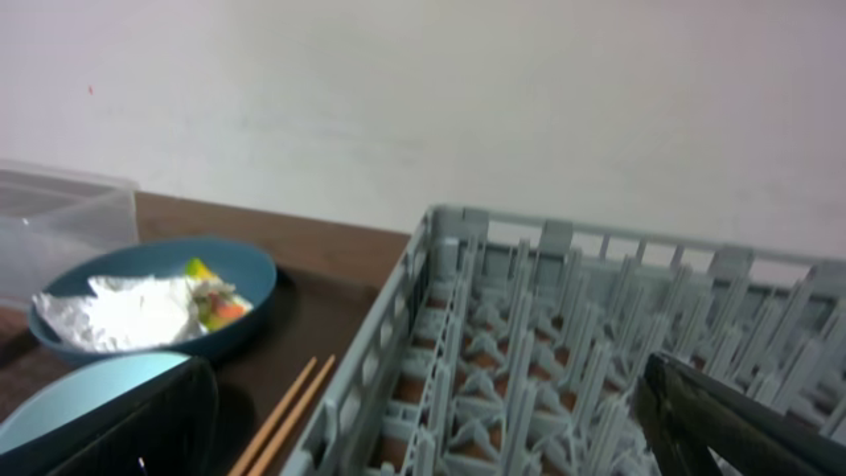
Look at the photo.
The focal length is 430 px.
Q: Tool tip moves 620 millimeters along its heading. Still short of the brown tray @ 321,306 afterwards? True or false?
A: False
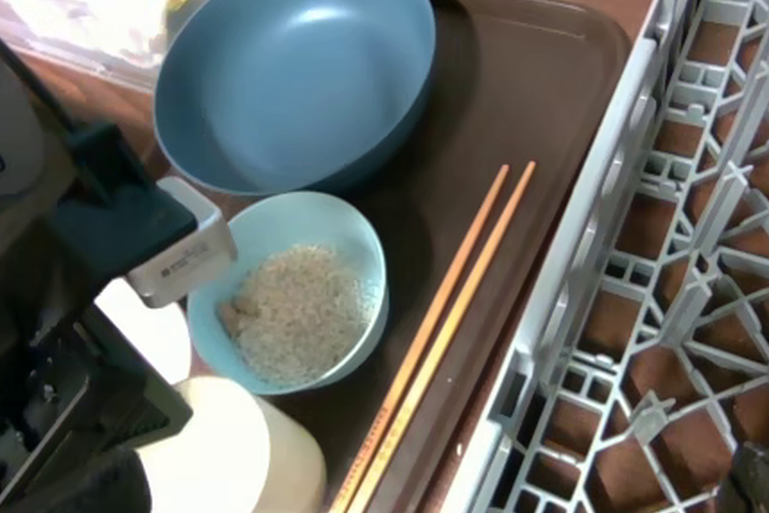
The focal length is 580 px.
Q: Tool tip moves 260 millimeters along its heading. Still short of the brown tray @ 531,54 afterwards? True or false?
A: True
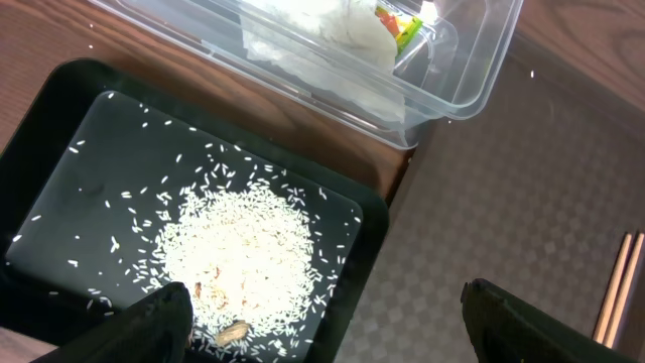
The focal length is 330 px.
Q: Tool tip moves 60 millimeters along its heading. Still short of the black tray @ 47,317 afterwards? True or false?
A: True
